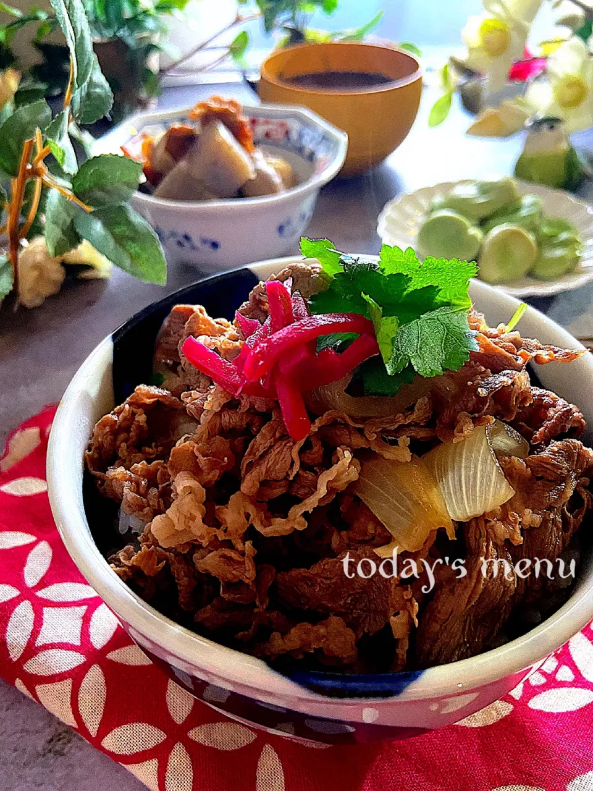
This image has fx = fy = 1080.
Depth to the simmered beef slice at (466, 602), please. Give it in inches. 11.1 in
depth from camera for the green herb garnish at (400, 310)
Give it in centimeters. 29.6 cm
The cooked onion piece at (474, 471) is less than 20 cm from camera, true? No
